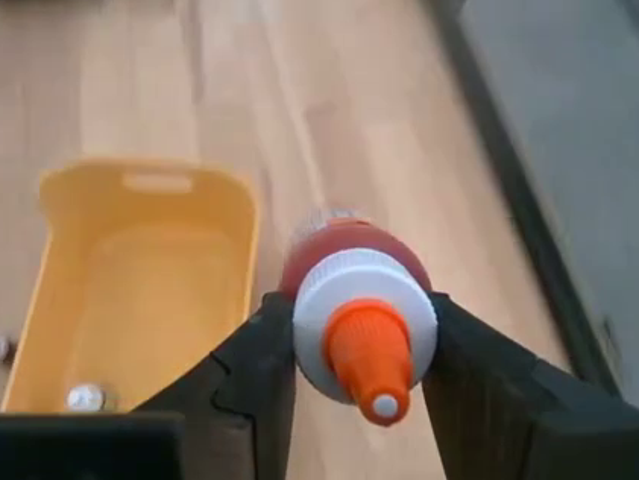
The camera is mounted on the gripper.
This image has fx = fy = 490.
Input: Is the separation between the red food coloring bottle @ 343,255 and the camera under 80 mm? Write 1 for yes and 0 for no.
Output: 0
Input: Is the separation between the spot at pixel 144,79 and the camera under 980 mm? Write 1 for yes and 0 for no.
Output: 1
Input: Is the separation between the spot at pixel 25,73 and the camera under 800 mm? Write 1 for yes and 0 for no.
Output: 1
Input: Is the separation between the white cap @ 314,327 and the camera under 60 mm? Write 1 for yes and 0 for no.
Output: 0
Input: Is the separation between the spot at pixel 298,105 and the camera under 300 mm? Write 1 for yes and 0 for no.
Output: 0
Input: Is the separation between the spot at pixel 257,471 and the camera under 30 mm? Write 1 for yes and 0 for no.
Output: 0
